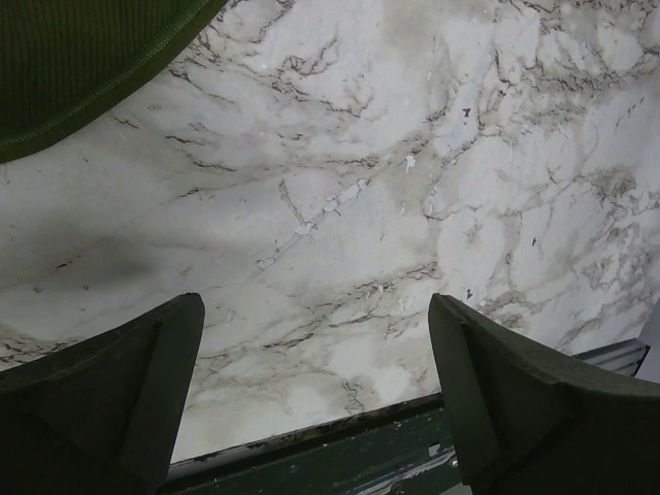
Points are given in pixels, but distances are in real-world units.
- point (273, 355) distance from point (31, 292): 11.5 cm
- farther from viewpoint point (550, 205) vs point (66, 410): point (550, 205)
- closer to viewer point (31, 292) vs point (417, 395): point (31, 292)
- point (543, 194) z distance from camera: 31.2 cm
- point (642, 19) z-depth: 29.5 cm
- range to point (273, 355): 21.9 cm
